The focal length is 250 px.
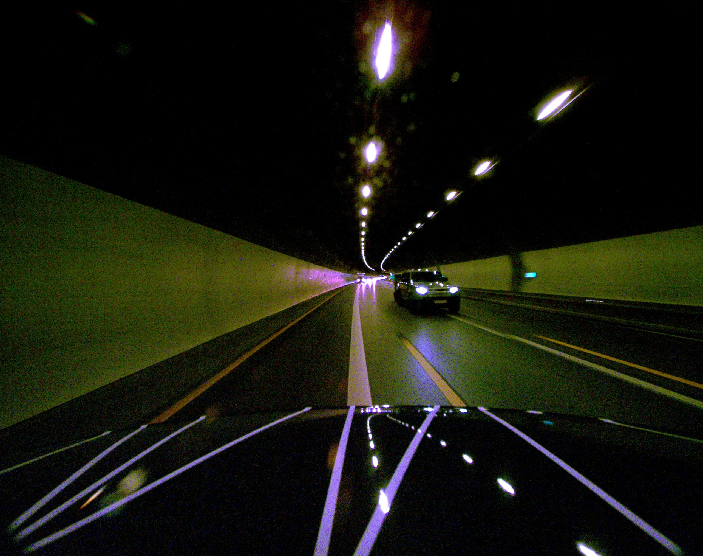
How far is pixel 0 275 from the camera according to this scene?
2926mm

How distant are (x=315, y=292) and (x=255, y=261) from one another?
1355cm

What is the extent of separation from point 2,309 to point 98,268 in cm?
119

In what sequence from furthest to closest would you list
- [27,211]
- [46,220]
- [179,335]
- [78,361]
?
[179,335] → [78,361] → [46,220] → [27,211]

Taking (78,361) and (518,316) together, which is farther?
(518,316)

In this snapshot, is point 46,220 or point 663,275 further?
point 663,275

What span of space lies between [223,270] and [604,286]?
17574mm

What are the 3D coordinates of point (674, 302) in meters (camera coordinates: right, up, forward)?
(12.67, -0.96, 9.68)

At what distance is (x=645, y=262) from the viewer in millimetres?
10926

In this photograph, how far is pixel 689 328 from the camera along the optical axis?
542cm

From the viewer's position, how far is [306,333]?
7907mm

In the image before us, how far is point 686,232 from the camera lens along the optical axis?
9421 mm

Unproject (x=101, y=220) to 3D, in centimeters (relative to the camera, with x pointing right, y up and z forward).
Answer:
(-390, 89, 393)

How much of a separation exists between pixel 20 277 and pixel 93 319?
1058 millimetres

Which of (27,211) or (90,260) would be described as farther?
(90,260)

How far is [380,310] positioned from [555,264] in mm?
12584

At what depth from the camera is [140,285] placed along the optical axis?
4.80 meters

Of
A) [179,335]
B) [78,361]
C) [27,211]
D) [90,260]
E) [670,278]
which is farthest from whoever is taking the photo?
[670,278]

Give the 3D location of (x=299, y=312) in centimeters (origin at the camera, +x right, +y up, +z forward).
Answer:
(-262, -174, 1274)

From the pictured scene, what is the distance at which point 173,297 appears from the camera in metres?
5.68

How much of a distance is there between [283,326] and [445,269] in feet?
106

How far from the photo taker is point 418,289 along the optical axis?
1204cm

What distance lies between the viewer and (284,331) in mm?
8183
